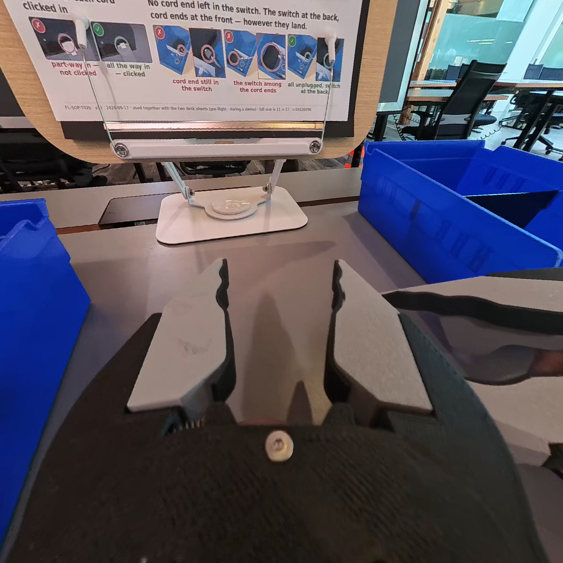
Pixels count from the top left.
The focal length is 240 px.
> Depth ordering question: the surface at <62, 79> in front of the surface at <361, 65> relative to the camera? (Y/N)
Y
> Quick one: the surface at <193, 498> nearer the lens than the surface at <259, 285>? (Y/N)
Y
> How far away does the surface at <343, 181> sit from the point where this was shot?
51.3 cm
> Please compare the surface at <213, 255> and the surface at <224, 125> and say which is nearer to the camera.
the surface at <224, 125>
